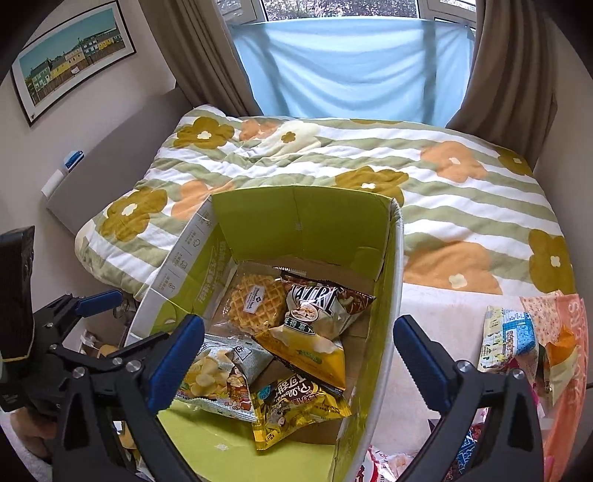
distance camera pixel (x=404, y=307)
About 0.293 m.
Pixel (x=395, y=164) and pixel (x=333, y=440): which of them is farther from the lens?
Pixel (x=395, y=164).
How far does pixel (x=272, y=236) lie from the point of view of this shot?
About 0.344 m.
Give me the depth of pixel (x=430, y=293).
About 0.306 m.
Roughly how far is pixel (x=213, y=260) from pixel (x=395, y=164) in the actual scene?
About 0.749 m.
How far away does pixel (x=137, y=180) sit from the point where this was shot?
About 0.968 m.
